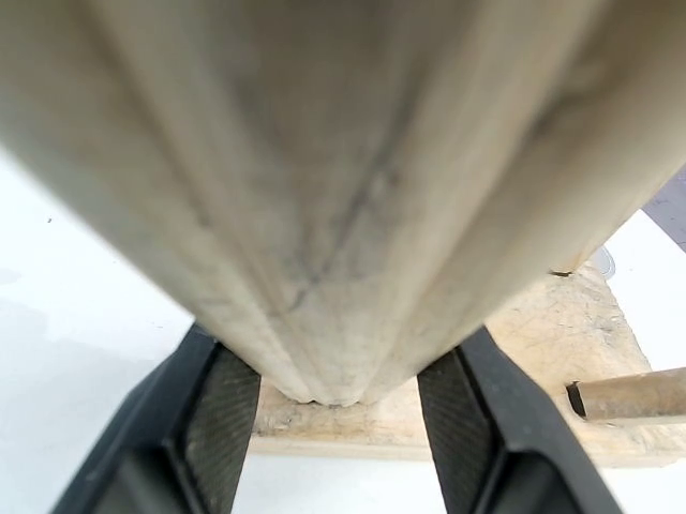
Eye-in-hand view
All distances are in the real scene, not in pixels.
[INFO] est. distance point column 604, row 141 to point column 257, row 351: 0.064 m
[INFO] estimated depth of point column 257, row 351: 0.066 m
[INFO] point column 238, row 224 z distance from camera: 0.045 m
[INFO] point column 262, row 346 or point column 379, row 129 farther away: point column 262, row 346
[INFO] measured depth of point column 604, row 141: 0.038 m
